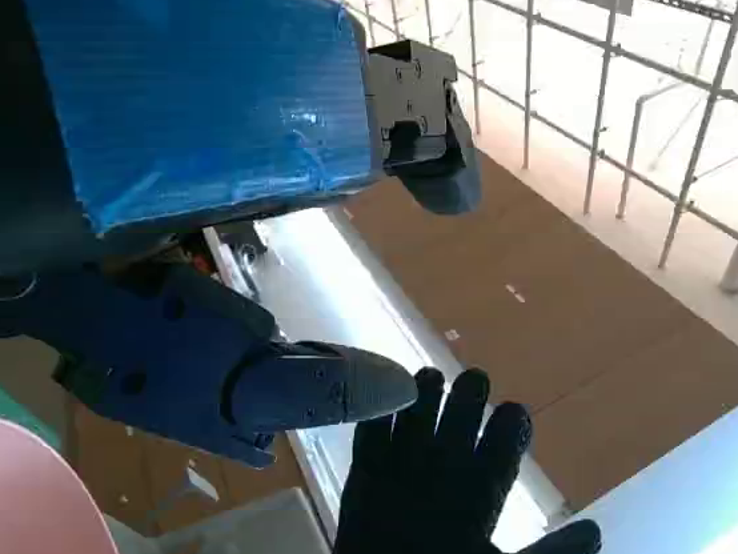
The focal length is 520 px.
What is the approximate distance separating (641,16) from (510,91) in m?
1.060

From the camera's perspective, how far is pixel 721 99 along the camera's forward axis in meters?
2.447

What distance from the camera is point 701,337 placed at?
1883 millimetres

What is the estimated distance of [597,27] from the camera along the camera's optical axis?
2897 millimetres

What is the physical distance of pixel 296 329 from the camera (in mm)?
2708

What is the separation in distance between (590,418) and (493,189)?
1.344m

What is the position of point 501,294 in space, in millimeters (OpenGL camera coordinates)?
(574, -78, -2252)

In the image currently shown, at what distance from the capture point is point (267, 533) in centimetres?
147.9

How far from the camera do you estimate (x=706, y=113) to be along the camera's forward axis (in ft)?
7.962

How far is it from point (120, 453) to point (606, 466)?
5.810 ft

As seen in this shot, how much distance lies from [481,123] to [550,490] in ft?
9.021

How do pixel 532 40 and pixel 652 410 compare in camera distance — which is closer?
pixel 652 410

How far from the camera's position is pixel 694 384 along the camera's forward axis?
5.821ft

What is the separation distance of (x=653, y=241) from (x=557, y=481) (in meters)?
1.603

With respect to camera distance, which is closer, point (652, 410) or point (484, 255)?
point (652, 410)

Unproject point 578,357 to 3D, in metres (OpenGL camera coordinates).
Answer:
(0.794, -0.305, -1.954)

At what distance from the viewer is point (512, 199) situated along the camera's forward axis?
264.6 centimetres

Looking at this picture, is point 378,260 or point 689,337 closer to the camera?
point 689,337

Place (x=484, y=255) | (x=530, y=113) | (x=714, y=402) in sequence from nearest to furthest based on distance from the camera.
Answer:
1. (x=714, y=402)
2. (x=484, y=255)
3. (x=530, y=113)

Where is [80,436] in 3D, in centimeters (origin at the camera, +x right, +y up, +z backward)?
(-116.6, -64.4, -211.7)

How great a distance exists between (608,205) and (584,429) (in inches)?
63.98

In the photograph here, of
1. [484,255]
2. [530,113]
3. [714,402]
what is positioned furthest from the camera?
[530,113]

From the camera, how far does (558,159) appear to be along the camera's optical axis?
328.7 centimetres
